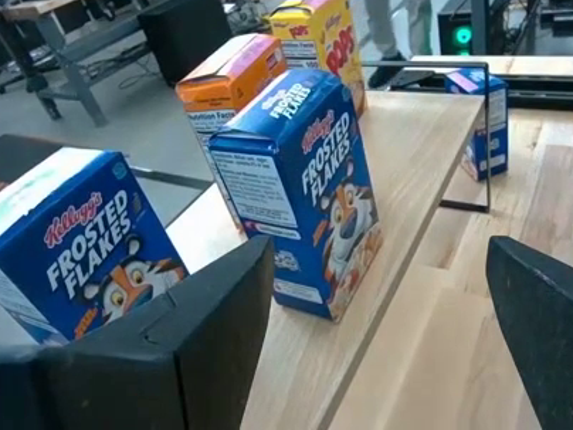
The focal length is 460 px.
the blue boxes width across - 3.1in.
less depth (the blue boxes vs the table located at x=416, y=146) - The blue boxes.
est. distance the blue boxes located at x=299, y=189 to the table - 7.9in.
